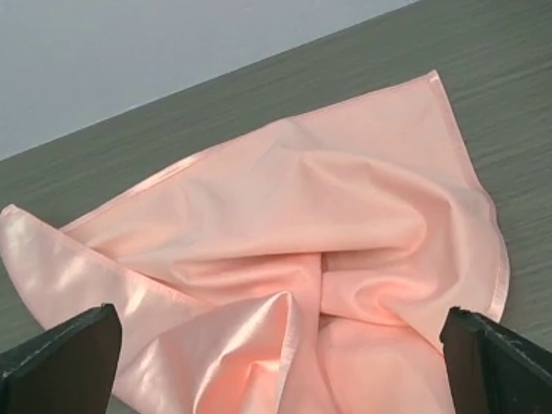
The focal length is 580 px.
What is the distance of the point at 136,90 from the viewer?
2.013 ft

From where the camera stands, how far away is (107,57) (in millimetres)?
582

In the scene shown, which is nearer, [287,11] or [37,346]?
[37,346]

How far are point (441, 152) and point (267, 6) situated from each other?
231 millimetres

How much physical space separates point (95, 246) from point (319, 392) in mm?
264

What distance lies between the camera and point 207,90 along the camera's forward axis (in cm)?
60.4

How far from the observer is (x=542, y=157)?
417mm

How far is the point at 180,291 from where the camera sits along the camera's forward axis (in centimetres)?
44.6

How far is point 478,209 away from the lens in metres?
0.361

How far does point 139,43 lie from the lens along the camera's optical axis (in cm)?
57.7

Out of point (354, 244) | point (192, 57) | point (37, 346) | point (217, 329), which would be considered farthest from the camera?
point (192, 57)

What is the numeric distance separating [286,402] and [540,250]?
0.194m

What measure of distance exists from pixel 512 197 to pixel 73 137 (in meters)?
0.451

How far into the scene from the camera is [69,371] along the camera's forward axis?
117 millimetres

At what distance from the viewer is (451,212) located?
353 mm

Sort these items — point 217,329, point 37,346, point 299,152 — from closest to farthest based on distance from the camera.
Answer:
point 37,346 → point 217,329 → point 299,152

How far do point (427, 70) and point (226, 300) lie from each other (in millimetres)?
266

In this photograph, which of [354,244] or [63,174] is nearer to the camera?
[354,244]

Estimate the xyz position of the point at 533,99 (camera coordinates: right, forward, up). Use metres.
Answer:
(0.199, 0.452, 0.083)

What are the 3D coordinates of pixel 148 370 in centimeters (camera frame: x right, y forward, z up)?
(-8.7, 38.8, -11.0)

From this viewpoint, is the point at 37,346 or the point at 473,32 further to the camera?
the point at 473,32

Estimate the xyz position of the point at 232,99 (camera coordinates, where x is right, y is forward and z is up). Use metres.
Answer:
(-0.042, 0.580, 0.104)

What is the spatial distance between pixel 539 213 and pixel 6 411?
0.372 metres
